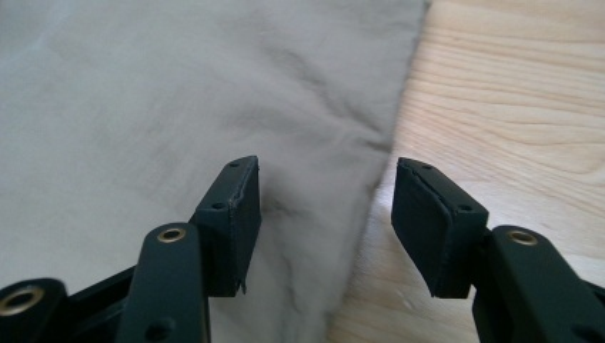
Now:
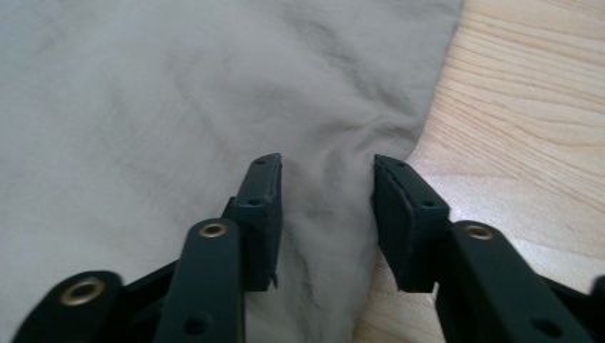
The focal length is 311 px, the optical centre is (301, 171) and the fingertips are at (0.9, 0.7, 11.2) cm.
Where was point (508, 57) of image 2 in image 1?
[475, 66]
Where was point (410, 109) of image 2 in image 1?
[376, 123]
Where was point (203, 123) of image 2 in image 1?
[186, 144]
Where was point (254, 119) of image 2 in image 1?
[236, 137]
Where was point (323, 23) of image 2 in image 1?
[294, 51]
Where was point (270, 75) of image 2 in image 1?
[248, 100]
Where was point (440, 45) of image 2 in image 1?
[401, 59]
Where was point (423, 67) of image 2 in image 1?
[385, 82]
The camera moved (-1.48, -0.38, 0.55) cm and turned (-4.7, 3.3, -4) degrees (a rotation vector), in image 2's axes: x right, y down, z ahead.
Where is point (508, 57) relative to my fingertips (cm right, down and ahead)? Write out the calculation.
Match in image 1: (475, 66)
Lens distortion: small
Corrected for the turn = (475, 66) rotated by (4.7, -3.3, 4) degrees = (465, 52)
Shift in x = 465 - 508 = -43 px
Pixels from centre = 465 - 301 = 164 px
Depth = (focal length * move right - pixels from centre * move ahead) / shift = (311 * (-1.48) - 164 * 0.55) / (-43) = (-460.28 - 90.2) / (-43) = -550.48 / (-43) = 12.8 cm
Right of the camera = (x - centre x) * depth / focal length = (508 - 301) * 12.8 / 311 = 8.5 cm
Down from the camera = (y - centre y) * depth / focal length = (57 - 171) * 12.8 / 311 = -4.7 cm
From the fingertips = (right, down, depth) - fingertips = (8.5, -4.7, 12.8) - (0.9, 0.7, 11.2) = (7.6, -5.4, 1.6) cm
Between the fingers? no
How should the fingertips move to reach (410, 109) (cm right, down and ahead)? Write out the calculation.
Match in image 1: (376, 123)
Lens distortion: small
Corrected for the turn = (376, 123) rotated by (4.7, -3.3, 4) degrees = (362, 102)
Shift in x = 362 - 410 = -48 px
Pixels from centre = 362 - 301 = 61 px
Depth = (focal length * move right - pixels from centre * move ahead) / shift = (311 * (-1.48) - 61 * 0.55) / (-48) = (-460.28 - 33.55) / (-48) = -493.83 / (-48) = 10.3 cm
Right of the camera = (x - centre x) * depth / focal length = (410 - 301) * 10.3 / 311 = 3.6 cm
Down from the camera = (y - centre y) * depth / focal length = (109 - 171) * 10.3 / 311 = -2.1 cm
From the fingertips = (right, down, depth) - fingertips = (3.6, -2.1, 10.3) - (0.9, 0.7, 11.2) = (2.7, -2.8, -0.9) cm
Between the fingers? no
